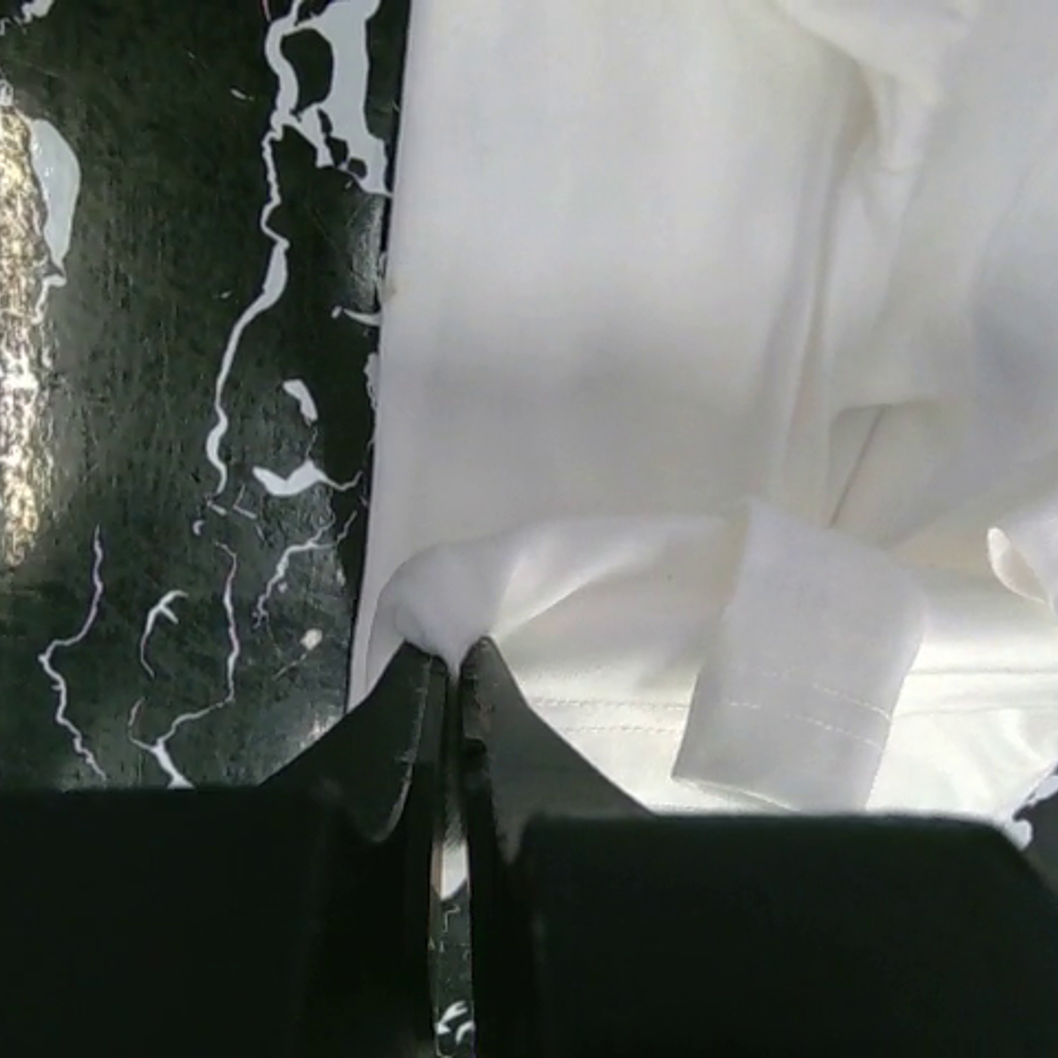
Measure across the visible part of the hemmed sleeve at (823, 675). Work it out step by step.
Physical size ≈ 3.3 cm
Edges: (714, 640), (895, 698)
Apparent size = √((895 - 714)² + (698 - 640)²) = 190 px
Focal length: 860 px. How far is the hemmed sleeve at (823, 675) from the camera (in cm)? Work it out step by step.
Depth = focal length × physical size / apparent size = 860 × 3.3 / 190 = 14.9 cm
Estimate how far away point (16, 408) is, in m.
0.184
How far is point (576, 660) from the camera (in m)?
0.163
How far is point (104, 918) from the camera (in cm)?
3.1
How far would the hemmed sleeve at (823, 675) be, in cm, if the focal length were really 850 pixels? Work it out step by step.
Depth = focal length × physical size / apparent size = 850 × 3.3 / 190 = 14.8 cm
